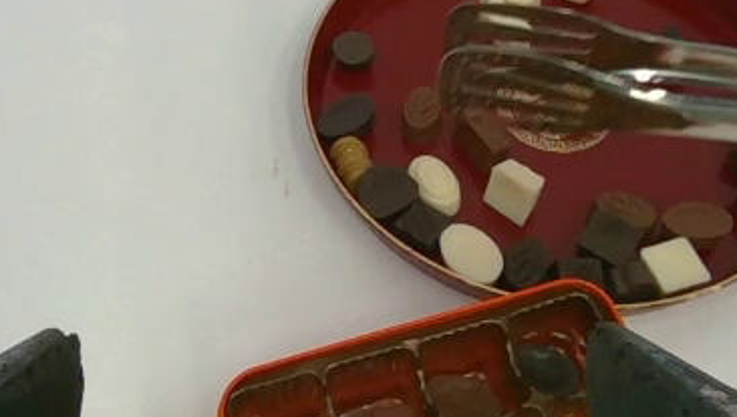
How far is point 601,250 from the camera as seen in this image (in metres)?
0.452

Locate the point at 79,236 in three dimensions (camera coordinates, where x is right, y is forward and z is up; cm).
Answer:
(-16.0, 47.6, -1.6)

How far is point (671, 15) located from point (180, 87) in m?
0.319

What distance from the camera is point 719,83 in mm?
301

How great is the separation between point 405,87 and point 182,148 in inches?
5.48

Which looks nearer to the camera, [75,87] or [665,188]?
[665,188]

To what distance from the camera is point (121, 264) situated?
46.6 cm

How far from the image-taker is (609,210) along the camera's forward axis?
1.530ft

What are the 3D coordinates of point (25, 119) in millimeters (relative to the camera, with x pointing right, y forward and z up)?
(-209, 523, 54)

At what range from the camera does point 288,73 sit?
0.546 m

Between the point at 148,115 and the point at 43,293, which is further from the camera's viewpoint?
the point at 148,115

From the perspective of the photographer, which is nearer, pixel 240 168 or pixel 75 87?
pixel 240 168

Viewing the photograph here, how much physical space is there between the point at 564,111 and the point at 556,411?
0.505ft

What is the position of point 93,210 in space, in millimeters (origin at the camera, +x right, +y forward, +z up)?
(-155, 486, -1)

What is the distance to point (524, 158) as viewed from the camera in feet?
1.647

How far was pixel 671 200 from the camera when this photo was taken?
0.487 m

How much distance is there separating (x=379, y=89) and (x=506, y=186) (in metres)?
0.108

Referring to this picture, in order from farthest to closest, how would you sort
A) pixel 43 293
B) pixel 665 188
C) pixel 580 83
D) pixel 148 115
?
pixel 148 115 > pixel 665 188 > pixel 43 293 > pixel 580 83

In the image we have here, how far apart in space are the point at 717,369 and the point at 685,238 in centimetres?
6.9

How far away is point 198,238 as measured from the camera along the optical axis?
0.477 metres

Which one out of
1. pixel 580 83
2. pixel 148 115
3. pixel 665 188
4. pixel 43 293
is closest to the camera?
pixel 580 83

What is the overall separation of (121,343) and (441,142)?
0.211m

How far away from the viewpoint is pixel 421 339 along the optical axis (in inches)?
15.37
